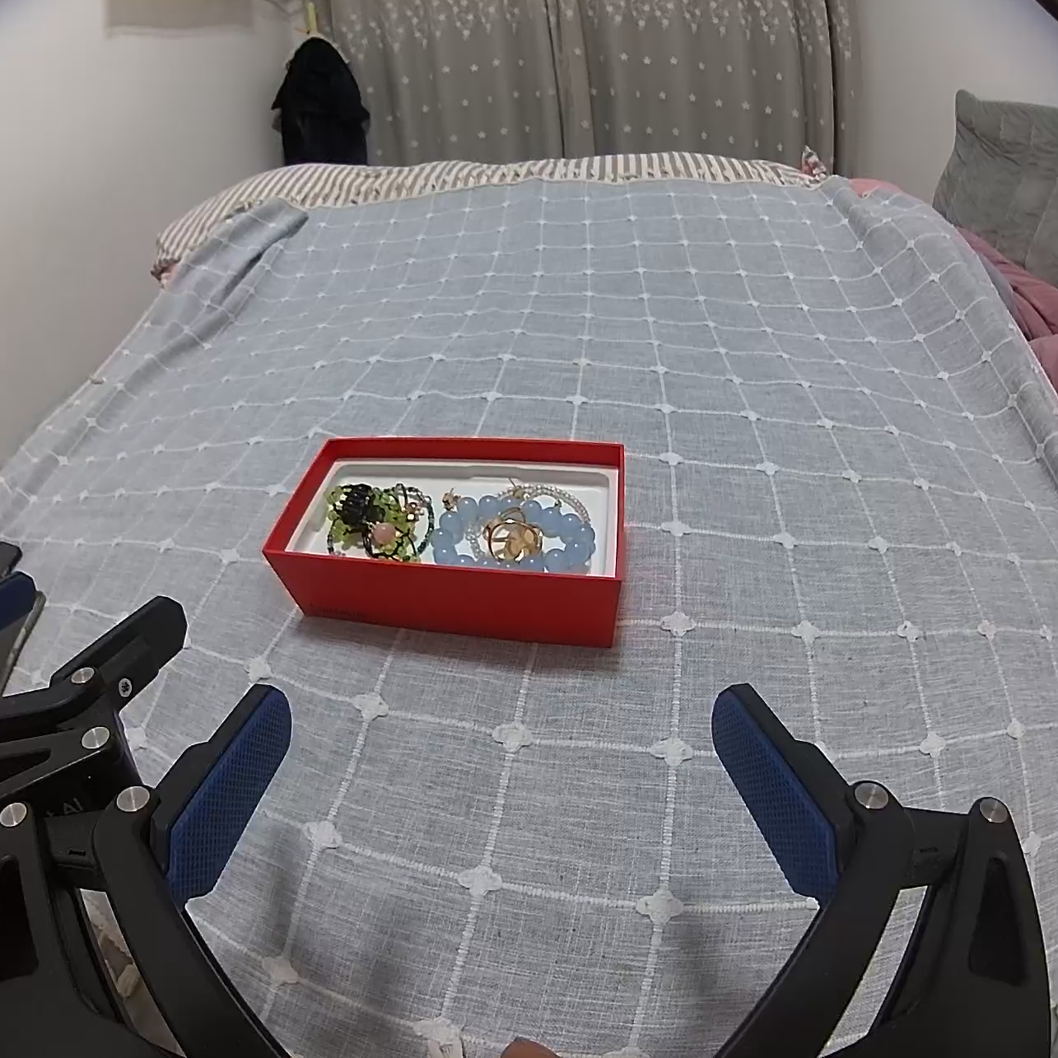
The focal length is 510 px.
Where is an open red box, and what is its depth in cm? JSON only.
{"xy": [455, 602], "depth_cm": 23.8}
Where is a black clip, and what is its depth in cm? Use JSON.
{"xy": [368, 515], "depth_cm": 26.8}
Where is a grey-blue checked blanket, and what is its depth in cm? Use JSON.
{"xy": [767, 398], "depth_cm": 39.2}
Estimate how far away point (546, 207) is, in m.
0.712
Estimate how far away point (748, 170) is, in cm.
65.7
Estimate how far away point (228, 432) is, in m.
0.446
